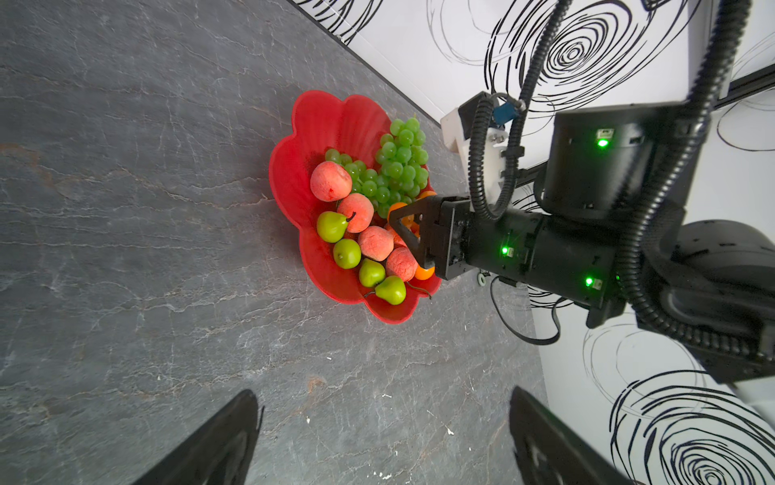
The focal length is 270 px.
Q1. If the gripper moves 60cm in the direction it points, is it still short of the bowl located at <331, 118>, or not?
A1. no

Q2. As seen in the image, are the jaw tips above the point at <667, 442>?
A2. yes

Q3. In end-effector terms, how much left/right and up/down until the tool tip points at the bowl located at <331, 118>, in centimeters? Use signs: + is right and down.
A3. -6.0, -6.9

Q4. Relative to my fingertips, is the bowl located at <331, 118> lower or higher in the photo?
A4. higher

